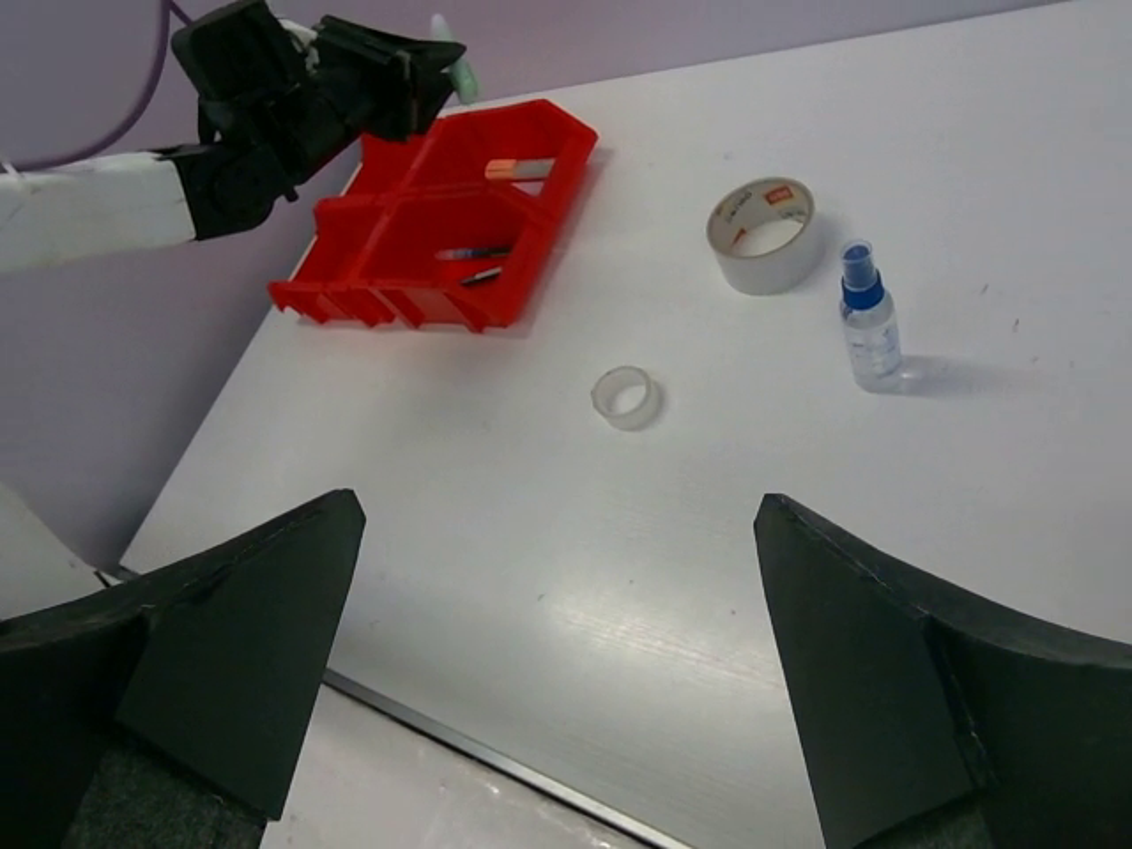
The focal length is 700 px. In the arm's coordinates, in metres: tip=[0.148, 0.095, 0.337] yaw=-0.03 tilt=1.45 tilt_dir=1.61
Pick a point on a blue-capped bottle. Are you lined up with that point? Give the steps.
Blue-capped bottle: at (867, 305)
Going straight down, the gripper lands at: (832, 724)
Error right in the picture ≈ 0.074 m
Error up in the picture ≈ 0.212 m
Picture right, in the arm's axes = (cos(yaw), sin(yaw)) = (cos(-0.03), sin(-0.03)) = (1.000, -0.030)
Picture up, in the arm's axes = (-sin(yaw), cos(yaw)) = (0.030, 1.000)
Move = error right * picture right + error up * picture up = 0.074 * (1.000, -0.030) + 0.212 * (0.030, 1.000) = (0.080, 0.210) m
Target = tip + move = (0.148, 0.095) + (0.080, 0.210) = (0.228, 0.305) m
Length of the move = sqrt(0.080^2 + 0.210^2) = 0.225 m
Lined up (within 0.02 m)? 0.225 >= 0.02, so no
